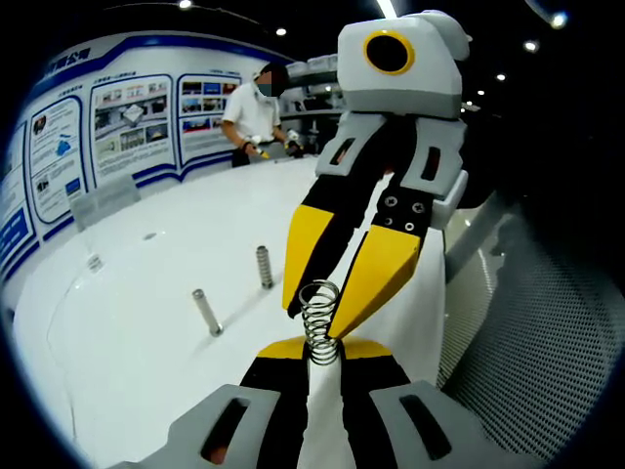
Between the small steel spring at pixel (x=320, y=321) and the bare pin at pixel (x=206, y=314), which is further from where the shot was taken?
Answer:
The more distant is the bare pin.
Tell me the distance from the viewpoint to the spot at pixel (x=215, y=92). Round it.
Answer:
Looks like 185 centimeters.
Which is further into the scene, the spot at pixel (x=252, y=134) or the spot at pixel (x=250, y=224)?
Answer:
The spot at pixel (x=252, y=134) is deeper.
